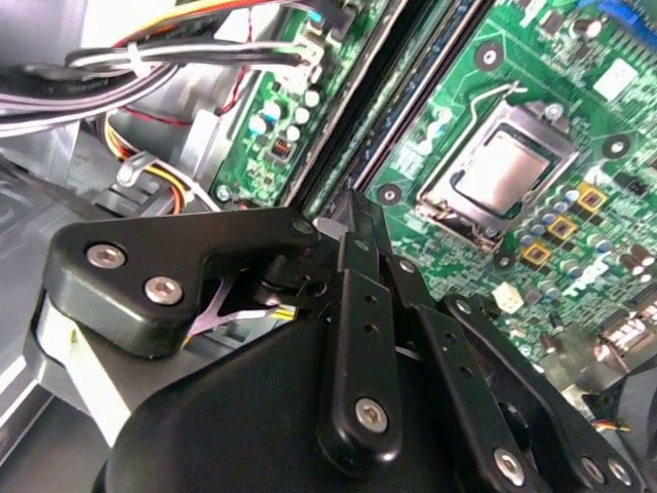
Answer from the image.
Question: Would a 4 centimetres slot accommodate the processor socket located at <482, 190> widthwise? Yes or no?
Answer: No

Question: What's the range from the camera to the processor socket located at <482, 190>? No need to be exact. Write numbers in words.
Answer: Twenty centimetres

